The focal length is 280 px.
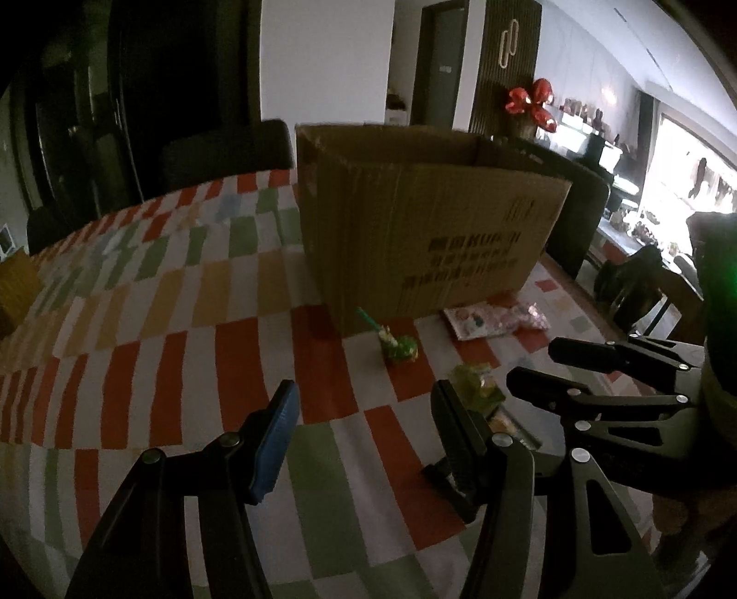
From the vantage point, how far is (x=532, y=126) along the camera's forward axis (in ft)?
6.160

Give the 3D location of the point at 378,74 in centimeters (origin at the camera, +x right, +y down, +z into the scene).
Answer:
(6.4, -113.5, 99.2)

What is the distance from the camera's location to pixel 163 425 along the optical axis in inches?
6.76

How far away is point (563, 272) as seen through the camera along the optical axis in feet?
1.149

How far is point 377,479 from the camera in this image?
167 mm

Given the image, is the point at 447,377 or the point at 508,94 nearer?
the point at 447,377

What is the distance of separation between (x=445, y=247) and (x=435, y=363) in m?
0.097

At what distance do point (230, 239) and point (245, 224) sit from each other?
0.138ft

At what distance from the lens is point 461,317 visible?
261mm

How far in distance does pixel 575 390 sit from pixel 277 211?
43.0cm

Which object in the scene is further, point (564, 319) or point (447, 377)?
point (564, 319)

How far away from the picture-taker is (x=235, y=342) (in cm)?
23.6

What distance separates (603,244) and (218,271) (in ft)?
7.131

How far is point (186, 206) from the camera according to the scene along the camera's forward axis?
43.1 cm

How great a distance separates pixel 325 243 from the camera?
0.204 metres

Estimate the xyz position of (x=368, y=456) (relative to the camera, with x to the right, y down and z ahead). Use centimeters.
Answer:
(0.2, 9.8, 17.8)

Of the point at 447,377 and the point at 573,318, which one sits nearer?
the point at 447,377
